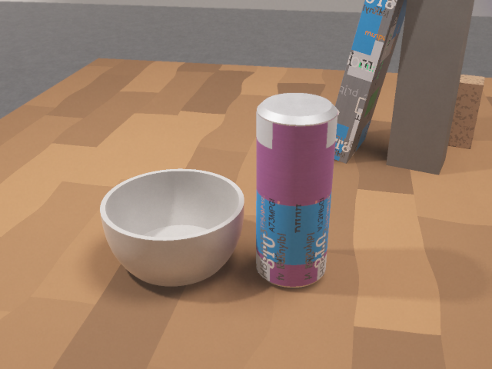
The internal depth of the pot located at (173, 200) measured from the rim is 46 millimetres.
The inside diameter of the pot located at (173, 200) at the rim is 100 millimetres.
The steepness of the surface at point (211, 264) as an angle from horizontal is 72 degrees.
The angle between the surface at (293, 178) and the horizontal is 90 degrees.
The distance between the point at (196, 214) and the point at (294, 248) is 119 millimetres.
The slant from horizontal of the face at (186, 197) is 78 degrees.
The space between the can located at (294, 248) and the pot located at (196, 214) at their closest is 11 millimetres.
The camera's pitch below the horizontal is 28 degrees.
